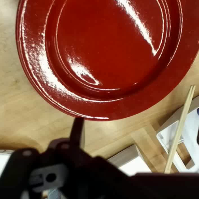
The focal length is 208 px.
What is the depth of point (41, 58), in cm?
26.9
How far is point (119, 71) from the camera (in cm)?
32.3
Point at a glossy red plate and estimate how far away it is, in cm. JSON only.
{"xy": [109, 42], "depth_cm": 29.6}
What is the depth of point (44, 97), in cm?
29.2
